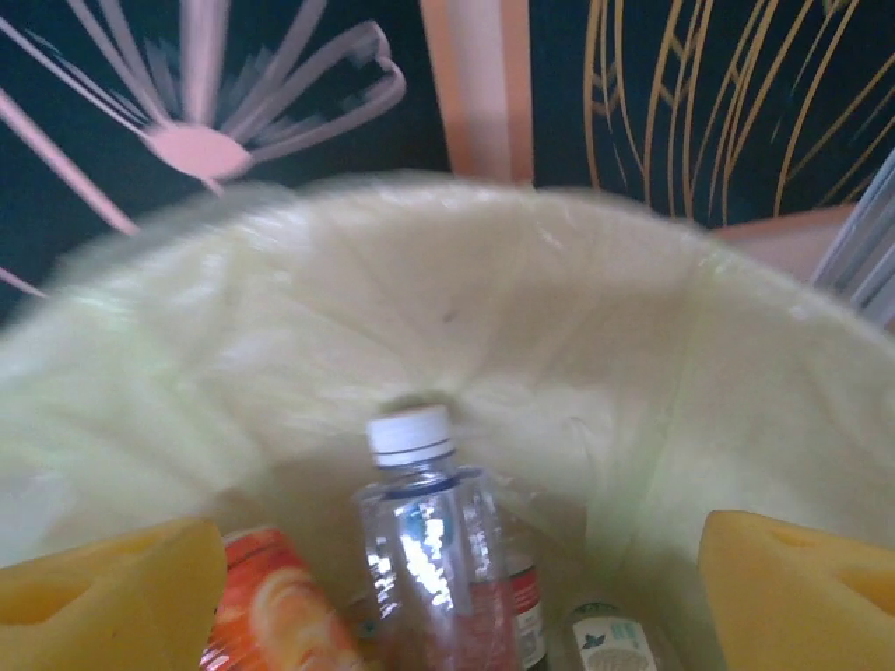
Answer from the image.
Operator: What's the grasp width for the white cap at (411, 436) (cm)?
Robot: Something like 2.0 cm.
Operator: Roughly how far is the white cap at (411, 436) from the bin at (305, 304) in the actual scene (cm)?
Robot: I get 7.0 cm.
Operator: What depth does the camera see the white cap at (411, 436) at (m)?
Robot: 0.211 m, roughly.
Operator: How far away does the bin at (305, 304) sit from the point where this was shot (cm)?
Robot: Its depth is about 16.8 cm.
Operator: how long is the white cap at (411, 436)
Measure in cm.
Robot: Best guess, 3.1 cm.
